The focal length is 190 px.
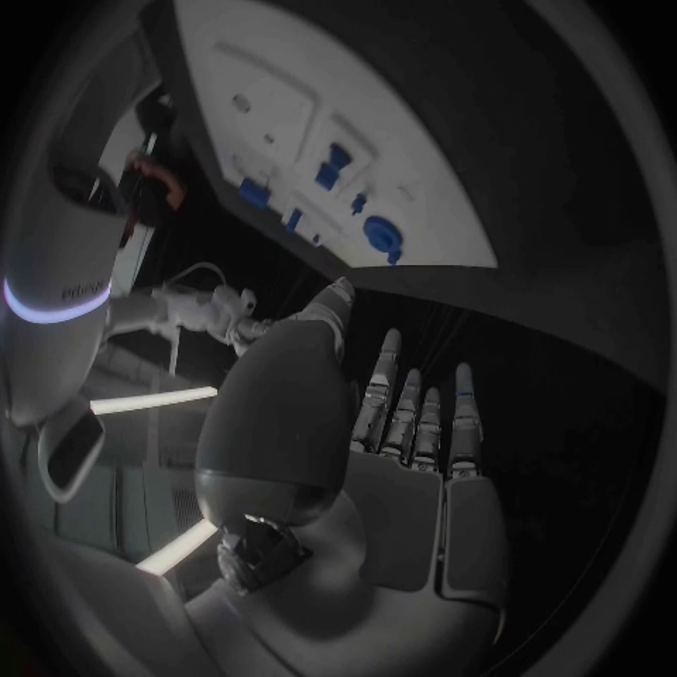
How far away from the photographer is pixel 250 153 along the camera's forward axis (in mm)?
207

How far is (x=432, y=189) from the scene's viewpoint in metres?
0.14

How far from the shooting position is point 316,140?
155 mm

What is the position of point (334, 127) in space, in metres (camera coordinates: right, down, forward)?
(-0.005, -0.146, 0.125)

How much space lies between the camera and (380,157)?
0.468 feet

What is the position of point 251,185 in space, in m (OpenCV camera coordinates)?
(-0.166, -0.231, 0.289)

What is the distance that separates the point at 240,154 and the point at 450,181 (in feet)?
0.90

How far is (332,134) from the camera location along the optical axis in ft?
0.44

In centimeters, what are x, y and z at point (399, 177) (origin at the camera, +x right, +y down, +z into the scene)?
(5.7, -12.6, 15.3)

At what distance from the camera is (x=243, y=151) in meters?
0.20

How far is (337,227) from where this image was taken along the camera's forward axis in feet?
1.02

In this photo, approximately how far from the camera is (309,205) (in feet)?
0.93

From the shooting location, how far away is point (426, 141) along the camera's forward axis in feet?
0.35
